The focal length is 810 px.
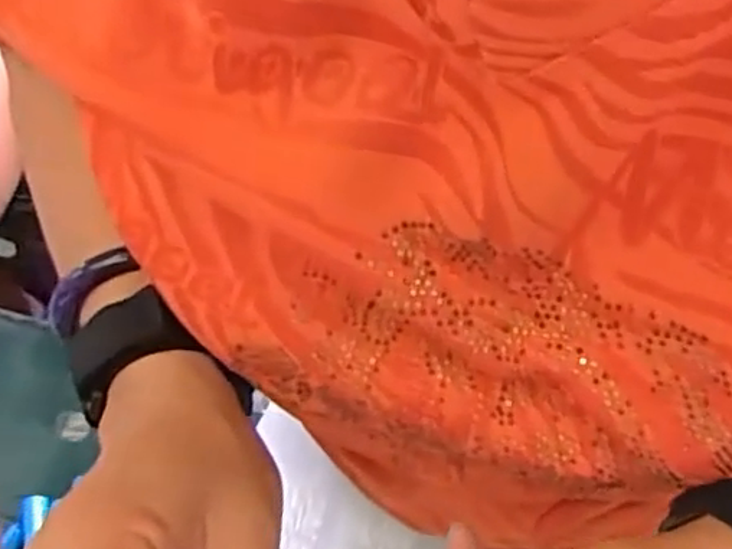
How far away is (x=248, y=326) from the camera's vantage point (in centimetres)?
25.8

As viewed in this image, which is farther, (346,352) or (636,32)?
(346,352)

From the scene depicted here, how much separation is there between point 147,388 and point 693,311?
0.18 metres

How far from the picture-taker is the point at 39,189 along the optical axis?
37.9cm

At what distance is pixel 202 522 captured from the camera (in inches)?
9.57

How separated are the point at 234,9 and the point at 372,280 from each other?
0.07m

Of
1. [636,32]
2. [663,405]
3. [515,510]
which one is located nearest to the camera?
[636,32]

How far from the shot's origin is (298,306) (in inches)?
9.85

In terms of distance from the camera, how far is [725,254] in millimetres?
178

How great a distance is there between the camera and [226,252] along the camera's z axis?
0.25 metres

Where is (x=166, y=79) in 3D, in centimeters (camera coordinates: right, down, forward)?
(-4.5, -4.6, 21.7)

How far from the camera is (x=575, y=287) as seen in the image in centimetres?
20.8

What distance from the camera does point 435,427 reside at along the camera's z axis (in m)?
0.25

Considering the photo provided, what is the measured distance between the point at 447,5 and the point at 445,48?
0.67 inches

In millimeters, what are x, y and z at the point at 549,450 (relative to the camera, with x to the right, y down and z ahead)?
(55, 53, 233)

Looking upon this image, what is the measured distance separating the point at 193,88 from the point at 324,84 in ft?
0.11

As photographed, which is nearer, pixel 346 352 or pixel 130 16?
pixel 130 16

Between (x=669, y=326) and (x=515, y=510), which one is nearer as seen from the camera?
(x=669, y=326)

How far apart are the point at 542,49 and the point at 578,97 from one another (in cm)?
1.2

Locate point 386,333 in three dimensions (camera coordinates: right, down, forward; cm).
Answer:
(0.8, 1.8, 24.8)

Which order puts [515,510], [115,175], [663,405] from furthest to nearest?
[515,510]
[115,175]
[663,405]

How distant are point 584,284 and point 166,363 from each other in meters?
0.15

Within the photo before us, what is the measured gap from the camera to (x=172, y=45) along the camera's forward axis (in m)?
0.21
